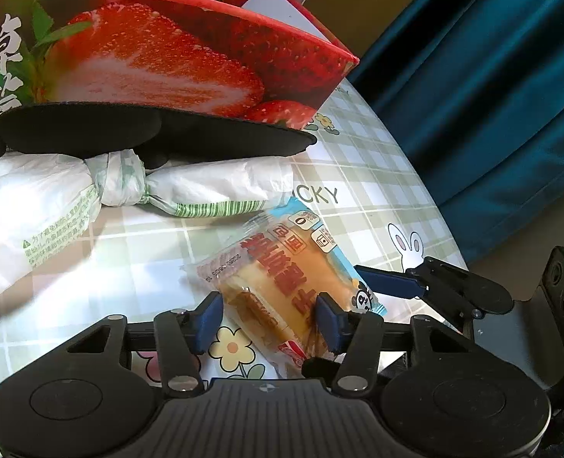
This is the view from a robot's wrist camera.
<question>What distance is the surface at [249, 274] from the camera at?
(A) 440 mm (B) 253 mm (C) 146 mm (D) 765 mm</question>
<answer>C</answer>
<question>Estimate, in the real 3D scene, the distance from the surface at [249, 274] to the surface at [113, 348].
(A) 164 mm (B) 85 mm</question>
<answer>B</answer>
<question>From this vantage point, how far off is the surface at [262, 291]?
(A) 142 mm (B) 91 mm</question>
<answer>A</answer>
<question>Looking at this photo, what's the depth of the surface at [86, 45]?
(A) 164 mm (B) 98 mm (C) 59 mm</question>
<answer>B</answer>
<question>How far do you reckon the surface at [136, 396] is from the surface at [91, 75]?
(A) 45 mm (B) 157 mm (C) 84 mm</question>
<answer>B</answer>
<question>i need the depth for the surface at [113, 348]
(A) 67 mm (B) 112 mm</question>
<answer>A</answer>
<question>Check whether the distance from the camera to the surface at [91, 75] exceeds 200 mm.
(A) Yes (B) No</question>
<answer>B</answer>
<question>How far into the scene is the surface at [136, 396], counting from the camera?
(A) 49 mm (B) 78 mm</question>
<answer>A</answer>
